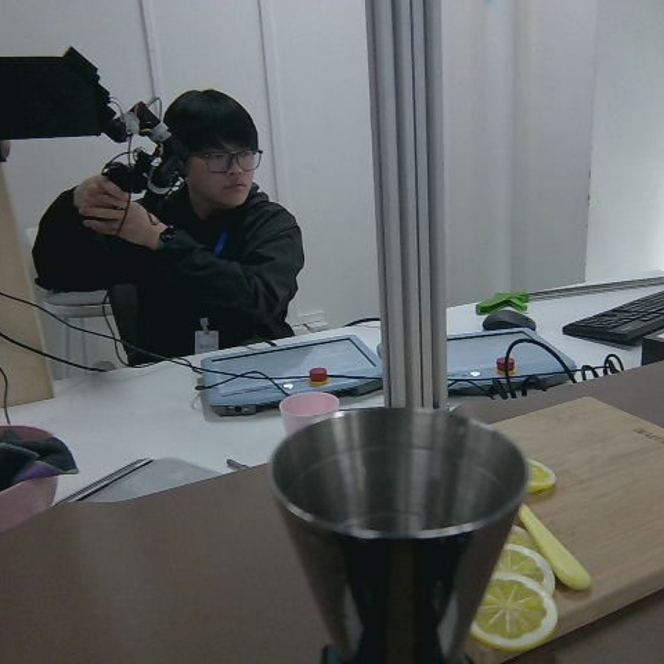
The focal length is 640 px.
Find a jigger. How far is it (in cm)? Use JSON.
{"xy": [397, 498], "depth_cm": 14.2}
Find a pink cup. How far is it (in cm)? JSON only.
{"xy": [303, 408], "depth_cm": 84.2}
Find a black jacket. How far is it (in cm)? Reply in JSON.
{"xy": [244, 287], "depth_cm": 142.3}
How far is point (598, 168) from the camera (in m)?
2.471
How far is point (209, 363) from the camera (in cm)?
115.1
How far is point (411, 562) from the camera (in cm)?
9.9
